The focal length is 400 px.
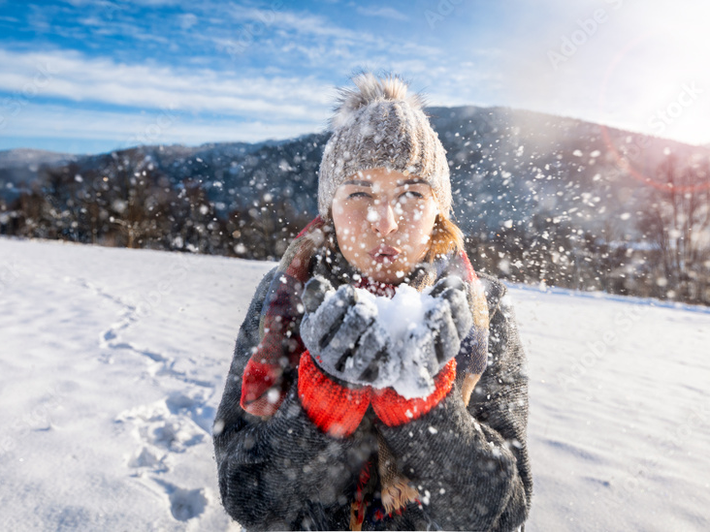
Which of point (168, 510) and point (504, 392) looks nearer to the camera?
point (504, 392)

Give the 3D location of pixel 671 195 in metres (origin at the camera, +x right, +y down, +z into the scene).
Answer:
(12.75, -2.86, 15.42)

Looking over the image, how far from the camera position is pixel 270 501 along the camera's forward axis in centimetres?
128

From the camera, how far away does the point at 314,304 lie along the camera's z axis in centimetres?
107

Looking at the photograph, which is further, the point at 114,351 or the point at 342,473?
the point at 114,351

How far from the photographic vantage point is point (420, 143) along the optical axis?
1.69 meters

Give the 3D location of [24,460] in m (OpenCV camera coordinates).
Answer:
(-1.86, 1.10, 2.42)

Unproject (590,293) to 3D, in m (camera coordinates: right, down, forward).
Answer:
(8.70, 0.99, 14.35)

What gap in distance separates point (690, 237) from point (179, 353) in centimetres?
1820

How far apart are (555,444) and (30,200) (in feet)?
227

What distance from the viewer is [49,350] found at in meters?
4.33

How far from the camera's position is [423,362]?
1.02m

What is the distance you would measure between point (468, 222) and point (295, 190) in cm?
89

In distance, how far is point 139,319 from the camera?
251 inches

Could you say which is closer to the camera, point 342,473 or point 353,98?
point 342,473

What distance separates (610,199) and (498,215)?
6667cm

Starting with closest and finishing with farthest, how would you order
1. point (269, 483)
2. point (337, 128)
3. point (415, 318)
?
point (415, 318) < point (269, 483) < point (337, 128)

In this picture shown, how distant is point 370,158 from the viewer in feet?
5.32

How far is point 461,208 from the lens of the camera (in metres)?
2.06

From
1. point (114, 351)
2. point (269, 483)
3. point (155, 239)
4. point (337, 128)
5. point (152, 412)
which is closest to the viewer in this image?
point (269, 483)

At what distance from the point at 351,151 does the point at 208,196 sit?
9.41ft

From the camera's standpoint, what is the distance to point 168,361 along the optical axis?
4.56 m

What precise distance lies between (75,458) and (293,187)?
82.4 inches
